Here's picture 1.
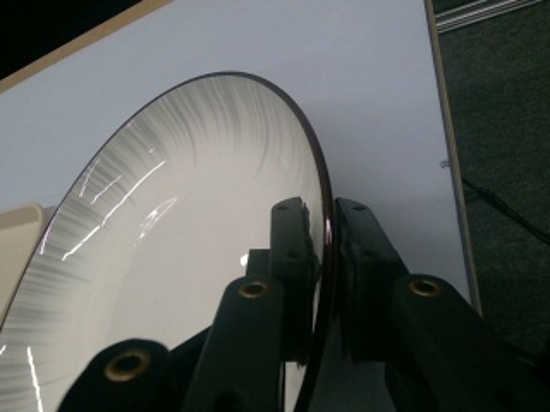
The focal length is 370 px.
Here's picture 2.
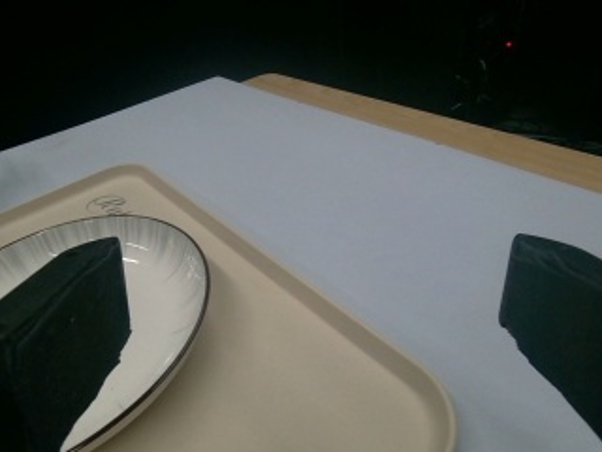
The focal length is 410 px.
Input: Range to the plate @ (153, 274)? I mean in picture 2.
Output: 28.0 centimetres
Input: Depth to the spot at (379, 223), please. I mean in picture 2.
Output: 31.3 centimetres
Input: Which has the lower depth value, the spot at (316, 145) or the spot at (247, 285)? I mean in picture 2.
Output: the spot at (247, 285)
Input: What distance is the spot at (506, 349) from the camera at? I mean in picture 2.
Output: 21.9 centimetres
